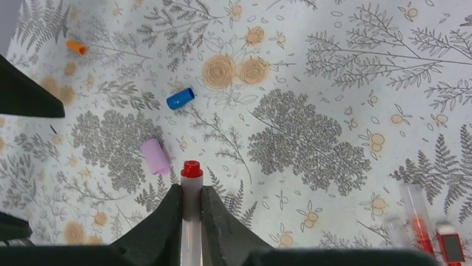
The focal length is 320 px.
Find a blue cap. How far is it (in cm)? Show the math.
Pixel: (181, 98)
Edges: (168, 105), (193, 93)
Size in pixels = √((193 - 168)² + (105 - 93)²) = 28 px
True size ≈ 3.4 cm
Distance from the camera = focal length · true size / size in pixels = 320 · 3.4 / 28 = 38.9 cm
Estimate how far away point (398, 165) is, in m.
0.290
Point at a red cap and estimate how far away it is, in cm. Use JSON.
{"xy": [192, 172], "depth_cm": 13.7}
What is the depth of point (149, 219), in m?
0.101
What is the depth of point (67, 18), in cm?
47.1
